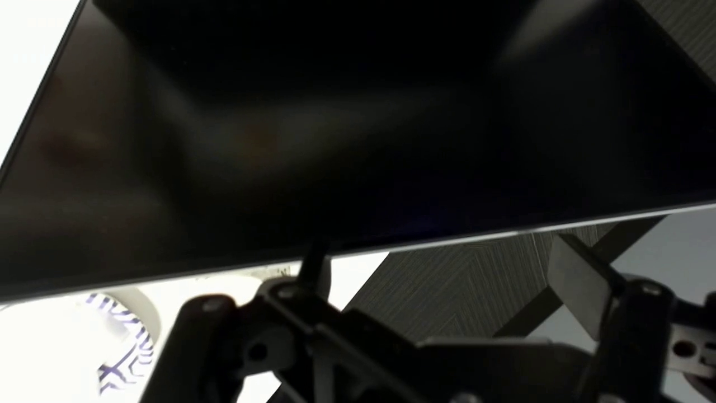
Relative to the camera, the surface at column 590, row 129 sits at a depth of 0.180 m.
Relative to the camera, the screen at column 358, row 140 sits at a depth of 0.180 m.
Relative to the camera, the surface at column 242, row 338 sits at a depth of 0.109 m.
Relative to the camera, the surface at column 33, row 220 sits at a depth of 0.165 m.
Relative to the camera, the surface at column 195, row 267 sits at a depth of 0.152 m.
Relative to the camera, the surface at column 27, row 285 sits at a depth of 0.151 m.
